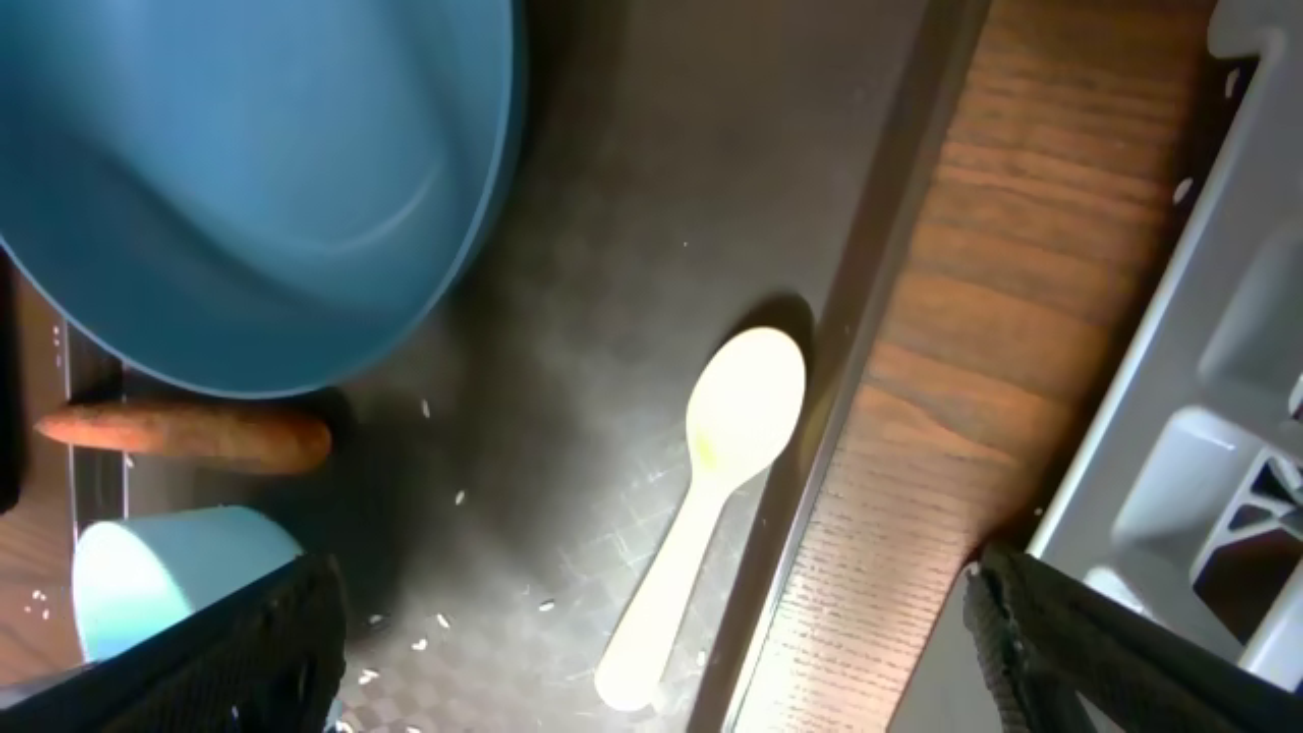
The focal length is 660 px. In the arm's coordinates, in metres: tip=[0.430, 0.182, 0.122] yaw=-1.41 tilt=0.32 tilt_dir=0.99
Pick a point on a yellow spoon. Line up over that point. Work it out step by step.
Yellow spoon: pixel (748, 393)
Going straight down, the gripper lands at: (736, 397)
Gap right in the picture: about 0.004 m
Gap up in the picture: about 0.001 m
Picture right, in the arm's axes = (cos(yaw), sin(yaw)) = (cos(-1.41), sin(-1.41)) = (0.160, -0.987)
Picture up, in the arm's axes = (-sin(yaw), cos(yaw)) = (0.987, 0.160)
Move = gap right * picture right + gap up * picture up = 0.004 * (0.160, -0.987) + 0.001 * (0.987, 0.160) = (0.002, -0.004) m
Goal = tip + move = (0.430, 0.182) + (0.002, -0.004) = (0.432, 0.178) m
Distance to move = sqrt(0.002^2 + (-0.004)^2) = 0.004 m
Already lined up (within 0.02 m)? 0.004 < 0.02, so yes
